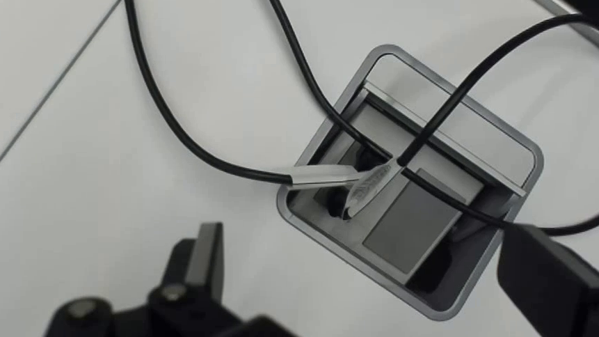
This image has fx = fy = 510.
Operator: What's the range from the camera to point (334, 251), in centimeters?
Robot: Approximately 38.5 cm.
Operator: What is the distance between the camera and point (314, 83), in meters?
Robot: Approximately 0.392 m.
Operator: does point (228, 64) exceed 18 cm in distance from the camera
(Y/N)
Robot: Y.
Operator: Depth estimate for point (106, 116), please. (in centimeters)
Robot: Approximately 37.1 cm.
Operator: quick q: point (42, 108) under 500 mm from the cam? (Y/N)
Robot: Y.
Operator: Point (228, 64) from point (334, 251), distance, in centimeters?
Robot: Approximately 16.4 cm.
